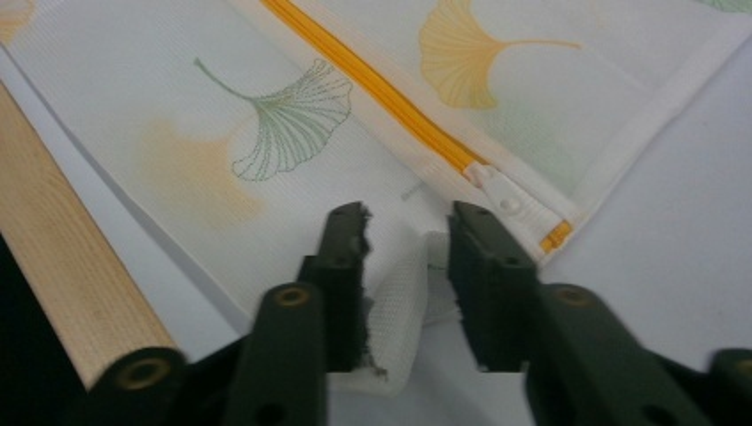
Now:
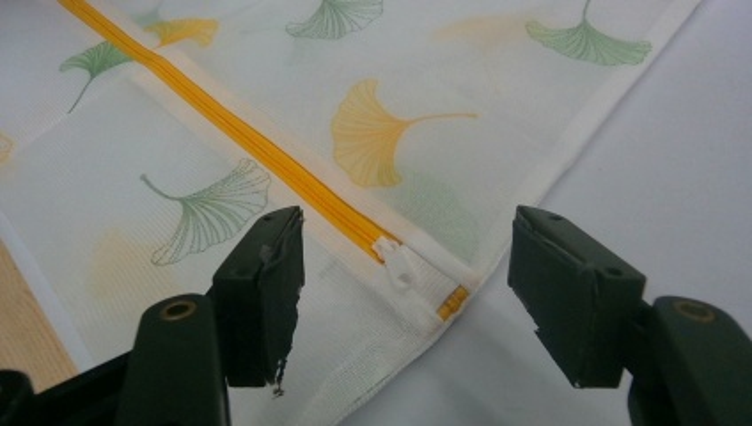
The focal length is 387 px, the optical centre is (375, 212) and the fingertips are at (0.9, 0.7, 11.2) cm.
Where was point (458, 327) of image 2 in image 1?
[560, 262]
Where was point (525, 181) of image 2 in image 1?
[628, 125]
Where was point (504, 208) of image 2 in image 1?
[607, 149]
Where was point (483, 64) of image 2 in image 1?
out of view
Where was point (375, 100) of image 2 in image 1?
[469, 14]
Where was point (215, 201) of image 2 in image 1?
[293, 108]
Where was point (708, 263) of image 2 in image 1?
out of view
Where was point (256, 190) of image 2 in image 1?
[336, 95]
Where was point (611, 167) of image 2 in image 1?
[718, 122]
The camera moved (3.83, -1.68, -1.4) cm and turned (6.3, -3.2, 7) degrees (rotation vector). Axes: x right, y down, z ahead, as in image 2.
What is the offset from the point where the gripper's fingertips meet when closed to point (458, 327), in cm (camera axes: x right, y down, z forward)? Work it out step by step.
Same point in image 1: (560, 262)
Lens distortion: small
With the camera's turn undone = (560, 262) rotated by (-6.3, 3.2, -7) degrees = (599, 283)
Shift in x = 599 - 458 = 141 px
Pixels from centre = 599 - 375 = 224 px
Depth = (focal length · move right - pixels from centre · move ahead) / shift = (387 · 3.83 - 224 · (-1.4)) / 141 = (1482.21 - (-313.6)) / 141 = 1795.81 / 141 = 12.7 cm
Right of the camera = (x - centre x) · depth / focal length = (458 - 375) · 12.7 / 387 = 2.7 cm
Down from the camera = (y - centre y) · depth / focal length = (327 - 212) · 12.7 / 387 = 3.8 cm
Offset = (right, down, depth) - fingertips = (2.7, 3.8, 12.7) - (0.9, 0.7, 11.2) = (1.8, 3.1, 1.5) cm
Would closing now pinch that exact spot? no
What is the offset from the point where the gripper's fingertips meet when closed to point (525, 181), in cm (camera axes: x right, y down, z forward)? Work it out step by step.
Same point in image 1: (628, 125)
Lens distortion: small
With the camera's turn undone = (628, 125) rotated by (-6.3, 3.2, -7) degrees = (643, 135)
Shift in x = 643 - 525 = 118 px
Pixels from centre = 643 - 375 = 268 px
Depth = (focal length · move right - pixels from centre · move ahead) / shift = (387 · 3.83 - 268 · (-1.4)) / 118 = (1482.21 - (-375.2)) / 118 = 1857.41 / 118 = 15.7 cm
Right of the camera = (x - centre x) · depth / focal length = (525 - 375) · 15.7 / 387 = 6.1 cm
Down from the camera = (y - centre y) · depth / focal length = (181 - 212) · 15.7 / 387 = -1.3 cm
Offset = (right, down, depth) - fingertips = (6.1, -1.3, 15.7) - (0.9, 0.7, 11.2) = (5.2, -2.0, 4.5) cm
Would closing now pinch that exact spot? no
